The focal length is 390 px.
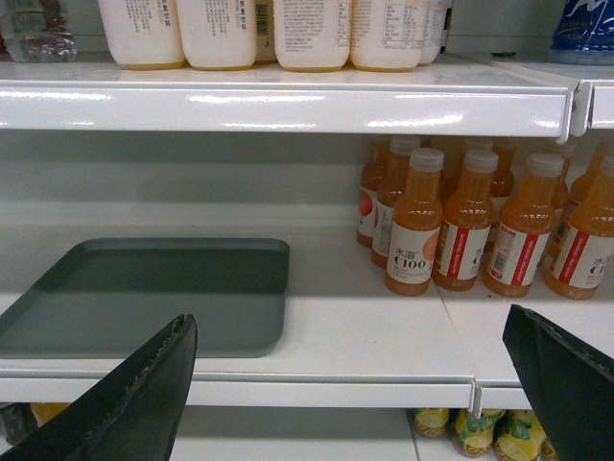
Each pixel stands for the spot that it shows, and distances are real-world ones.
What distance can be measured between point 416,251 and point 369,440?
1.192 feet

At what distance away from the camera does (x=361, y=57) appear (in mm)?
325

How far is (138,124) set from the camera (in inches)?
10.64

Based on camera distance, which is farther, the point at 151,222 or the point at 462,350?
the point at 151,222

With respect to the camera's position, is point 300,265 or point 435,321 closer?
point 435,321

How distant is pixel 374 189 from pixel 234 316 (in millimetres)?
276

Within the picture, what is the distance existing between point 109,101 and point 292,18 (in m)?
0.152

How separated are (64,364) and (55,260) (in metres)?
0.246

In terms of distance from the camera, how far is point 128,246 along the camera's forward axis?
0.634m

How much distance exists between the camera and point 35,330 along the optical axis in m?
0.462

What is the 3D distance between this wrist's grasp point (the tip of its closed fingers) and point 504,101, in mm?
232

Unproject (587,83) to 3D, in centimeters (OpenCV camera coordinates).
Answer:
(18.0, -10.2, 25.7)

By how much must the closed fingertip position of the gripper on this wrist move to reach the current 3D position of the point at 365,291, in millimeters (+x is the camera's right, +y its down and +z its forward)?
(61, 53, 442)

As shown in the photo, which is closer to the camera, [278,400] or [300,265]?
[278,400]

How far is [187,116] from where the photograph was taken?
0.268m

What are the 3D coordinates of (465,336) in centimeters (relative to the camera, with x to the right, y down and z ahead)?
(18.4, 12.1, 47.2)

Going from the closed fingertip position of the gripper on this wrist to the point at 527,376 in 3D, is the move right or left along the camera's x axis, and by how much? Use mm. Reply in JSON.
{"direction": "right", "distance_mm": 42}

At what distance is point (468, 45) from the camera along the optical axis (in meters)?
0.575

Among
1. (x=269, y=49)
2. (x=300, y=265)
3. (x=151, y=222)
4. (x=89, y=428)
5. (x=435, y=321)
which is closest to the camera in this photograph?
(x=89, y=428)

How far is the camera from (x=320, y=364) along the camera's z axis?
42.4 centimetres

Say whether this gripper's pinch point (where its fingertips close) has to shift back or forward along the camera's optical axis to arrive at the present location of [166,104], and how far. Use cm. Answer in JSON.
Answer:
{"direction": "forward", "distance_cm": 16.4}

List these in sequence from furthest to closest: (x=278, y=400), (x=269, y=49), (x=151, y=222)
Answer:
1. (x=151, y=222)
2. (x=278, y=400)
3. (x=269, y=49)

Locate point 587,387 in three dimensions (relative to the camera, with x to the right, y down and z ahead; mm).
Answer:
(53, 29, 75)

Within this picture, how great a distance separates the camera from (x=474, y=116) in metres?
0.267

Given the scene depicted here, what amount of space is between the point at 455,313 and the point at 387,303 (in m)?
0.089

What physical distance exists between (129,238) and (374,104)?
52.5 cm

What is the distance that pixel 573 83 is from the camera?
265 mm
